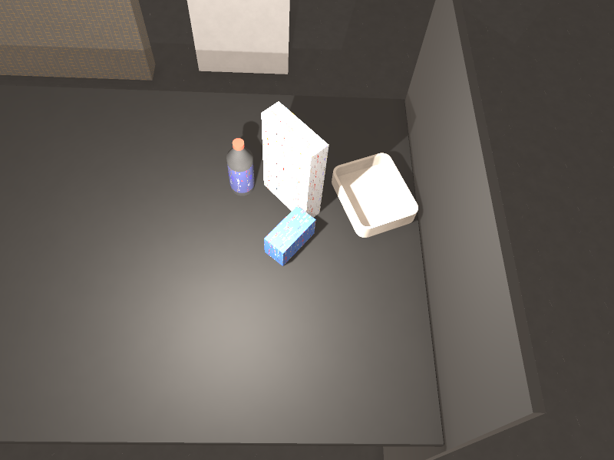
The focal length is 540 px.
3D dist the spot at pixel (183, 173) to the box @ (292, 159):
0.41 m
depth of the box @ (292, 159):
1.29 m
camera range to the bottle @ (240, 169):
1.40 m
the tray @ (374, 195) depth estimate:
1.53 m
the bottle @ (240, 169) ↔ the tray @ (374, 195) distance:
0.39 m
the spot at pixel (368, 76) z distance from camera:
2.86 m
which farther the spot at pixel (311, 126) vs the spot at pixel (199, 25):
The spot at pixel (199, 25)
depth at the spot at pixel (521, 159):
2.64 m
